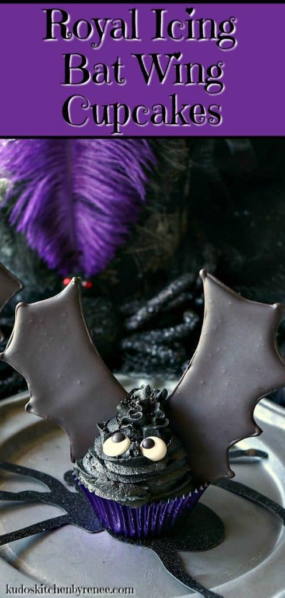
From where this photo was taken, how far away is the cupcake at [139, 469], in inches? Around 20.2 inches.
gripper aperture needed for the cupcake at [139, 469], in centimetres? I'd estimate 7.8 centimetres.
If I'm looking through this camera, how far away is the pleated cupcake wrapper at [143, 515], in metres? About 0.521 metres from the camera.
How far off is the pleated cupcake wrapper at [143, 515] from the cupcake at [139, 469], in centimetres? Estimated: 2.6 centimetres.
